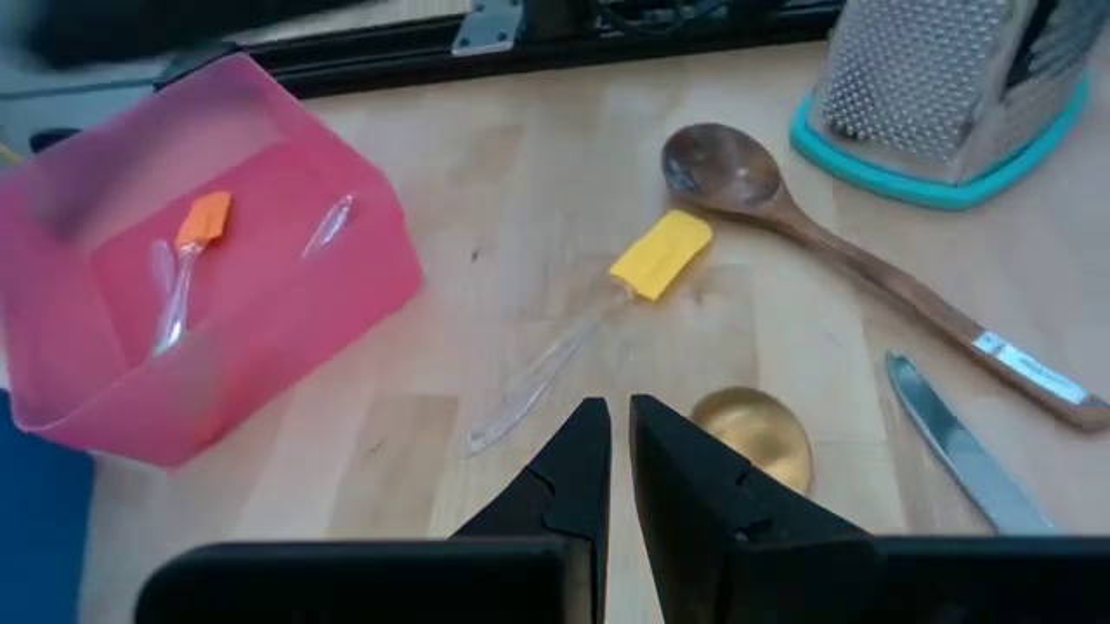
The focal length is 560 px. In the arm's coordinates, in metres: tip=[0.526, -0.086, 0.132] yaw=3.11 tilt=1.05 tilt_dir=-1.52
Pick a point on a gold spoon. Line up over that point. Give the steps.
Gold spoon: at (755, 439)
Spot straight below the gripper: (641, 588)
Offset right in the image ≈ 0.047 m
Offset up in the image ≈ 0.041 m
Image right, in the arm's axes = (cos(yaw), sin(yaw)) = (cos(3.11), sin(3.11)) = (-1.000, 0.032)
Image up, in the arm's axes = (-sin(yaw), cos(yaw)) = (-0.032, -1.000)
Move = offset right * image right + offset up * image up = 0.047 * (-1.000, 0.032) + 0.041 * (-0.032, -1.000) = (-0.048, -0.039) m
New position = tip + move = (0.526, -0.086) + (-0.048, -0.039) = (0.478, -0.125) m
Distance to move = sqrt((-0.048)^2 + (-0.039)^2) = 0.062 m
Lined up already (within 0.02 m)? 0.062 >= 0.02, so no
